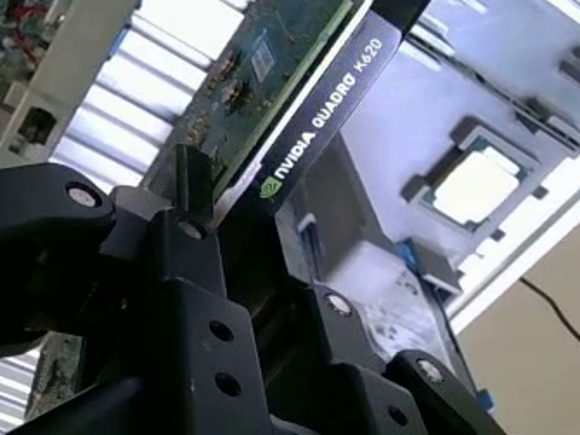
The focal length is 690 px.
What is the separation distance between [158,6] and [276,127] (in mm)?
270

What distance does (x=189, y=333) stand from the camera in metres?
0.085

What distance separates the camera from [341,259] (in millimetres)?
305

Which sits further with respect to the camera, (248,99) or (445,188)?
(445,188)

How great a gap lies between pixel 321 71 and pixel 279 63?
0.011 meters

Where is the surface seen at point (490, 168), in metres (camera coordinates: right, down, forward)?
(0.120, -0.029, 0.435)

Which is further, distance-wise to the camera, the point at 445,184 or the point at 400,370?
the point at 445,184

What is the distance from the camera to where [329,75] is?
0.126m

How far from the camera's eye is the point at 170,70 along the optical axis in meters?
0.390

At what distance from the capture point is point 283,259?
12.7 centimetres

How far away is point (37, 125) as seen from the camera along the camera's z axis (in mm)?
216

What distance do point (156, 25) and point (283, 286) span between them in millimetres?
287

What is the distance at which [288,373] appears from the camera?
11.3 cm

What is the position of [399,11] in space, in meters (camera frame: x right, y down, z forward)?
(0.019, -0.036, 0.125)

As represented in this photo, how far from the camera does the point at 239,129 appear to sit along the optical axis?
134mm

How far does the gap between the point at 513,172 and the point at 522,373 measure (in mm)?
1522

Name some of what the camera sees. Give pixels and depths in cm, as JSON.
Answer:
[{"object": "gpu", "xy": [312, 97], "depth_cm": 12.7}]

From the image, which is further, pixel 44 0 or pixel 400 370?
pixel 44 0
